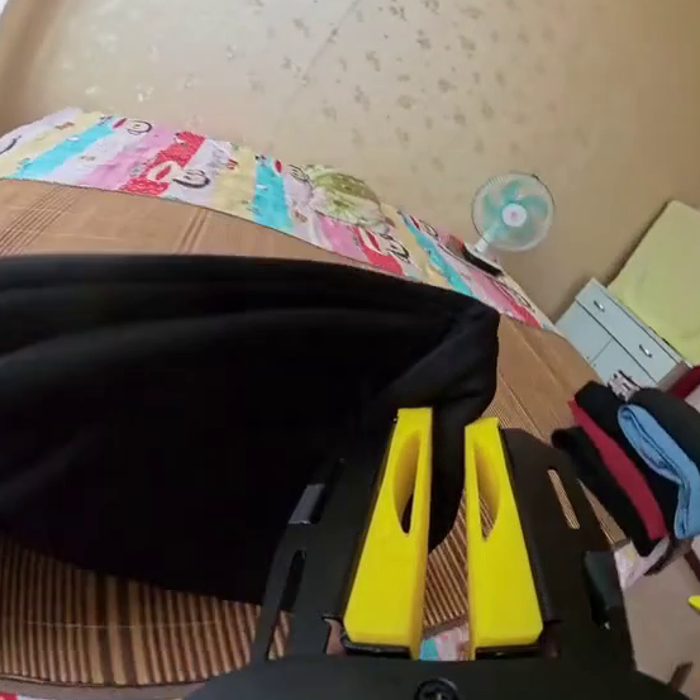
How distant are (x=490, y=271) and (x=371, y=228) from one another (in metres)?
0.761

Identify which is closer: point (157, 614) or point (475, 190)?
point (157, 614)

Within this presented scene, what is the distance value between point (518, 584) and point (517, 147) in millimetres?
2267

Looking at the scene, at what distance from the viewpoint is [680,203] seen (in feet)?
6.176

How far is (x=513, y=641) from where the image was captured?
0.046m

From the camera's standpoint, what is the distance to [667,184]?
1.875 meters

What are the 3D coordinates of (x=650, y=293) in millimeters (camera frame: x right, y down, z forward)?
(2160, -542, 2034)

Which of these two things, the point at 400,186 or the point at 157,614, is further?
the point at 400,186

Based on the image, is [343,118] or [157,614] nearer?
[157,614]

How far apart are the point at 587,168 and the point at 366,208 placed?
61.63 inches

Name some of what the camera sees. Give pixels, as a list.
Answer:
- black pants (132, 395)
- ribbed bamboo mat (94, 623)

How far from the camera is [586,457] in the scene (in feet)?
2.345

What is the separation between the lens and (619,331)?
6.745ft

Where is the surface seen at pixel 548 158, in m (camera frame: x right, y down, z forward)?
(1.089, -1.217, 1.801)

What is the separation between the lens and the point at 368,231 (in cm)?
135.2

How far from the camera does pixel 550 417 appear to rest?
0.854 metres

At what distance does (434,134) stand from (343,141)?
46.4 centimetres

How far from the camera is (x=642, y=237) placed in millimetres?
2156
